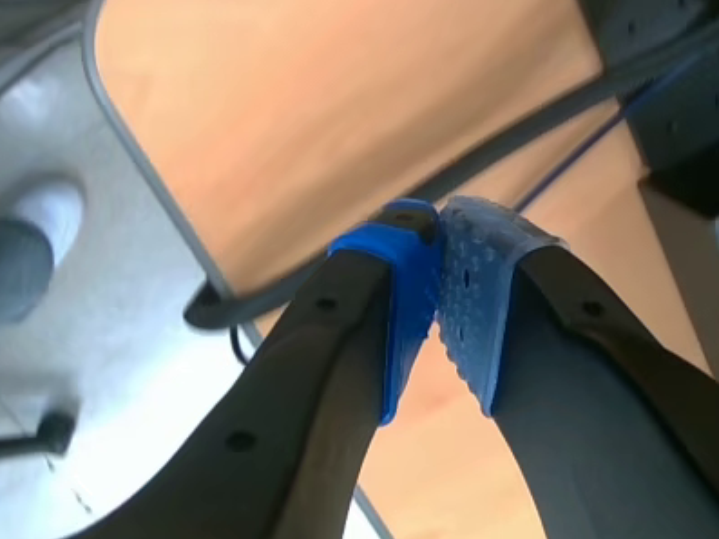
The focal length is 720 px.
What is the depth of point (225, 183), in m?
0.378
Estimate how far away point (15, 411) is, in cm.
116.0
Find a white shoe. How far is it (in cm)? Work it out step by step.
Location: (51, 205)
Opposite edges: (33, 186), (75, 236)
Size in the image = √((75 − 33)² + (236 − 186)²) = 65 px
Real size ≈ 9.5 cm
Depth = focal length × real size ÷ size in the image = 720 × 9.5 ÷ 65 = 105.2 cm
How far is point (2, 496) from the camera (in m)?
1.195
